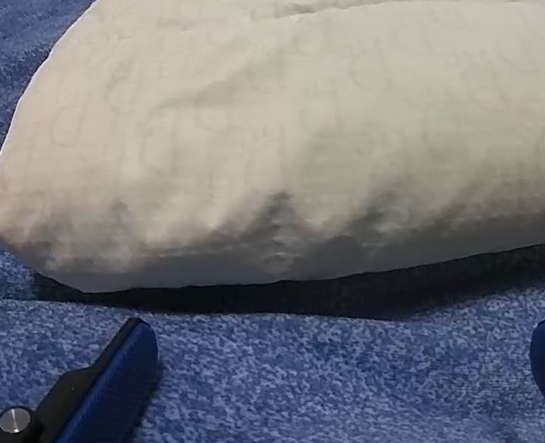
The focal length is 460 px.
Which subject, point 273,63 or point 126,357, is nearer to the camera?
point 126,357

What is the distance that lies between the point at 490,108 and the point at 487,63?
1.6cm

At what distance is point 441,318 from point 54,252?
0.396 ft

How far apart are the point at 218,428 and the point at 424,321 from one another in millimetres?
72

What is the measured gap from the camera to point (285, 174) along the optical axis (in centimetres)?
11.4

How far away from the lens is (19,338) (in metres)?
0.128

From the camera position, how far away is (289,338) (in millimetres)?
129

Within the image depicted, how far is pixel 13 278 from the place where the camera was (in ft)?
0.530

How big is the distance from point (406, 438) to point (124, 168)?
0.332 feet

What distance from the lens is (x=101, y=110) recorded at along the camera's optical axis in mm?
127

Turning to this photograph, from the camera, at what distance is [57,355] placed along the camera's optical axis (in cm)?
12.3

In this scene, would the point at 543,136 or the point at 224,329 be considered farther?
the point at 224,329

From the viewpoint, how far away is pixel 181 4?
15.7 centimetres

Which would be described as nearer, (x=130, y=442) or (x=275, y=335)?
(x=130, y=442)

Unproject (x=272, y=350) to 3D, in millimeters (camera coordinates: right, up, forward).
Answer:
(-1, -36, 125)

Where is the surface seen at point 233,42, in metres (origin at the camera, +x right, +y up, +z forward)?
(-0.013, 0.053, 0.132)

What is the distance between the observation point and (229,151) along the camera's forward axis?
11.7 cm

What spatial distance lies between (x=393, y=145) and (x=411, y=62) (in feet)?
0.086

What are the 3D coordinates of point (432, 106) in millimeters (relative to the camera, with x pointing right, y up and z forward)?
(41, 30, 112)

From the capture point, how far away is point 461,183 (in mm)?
111
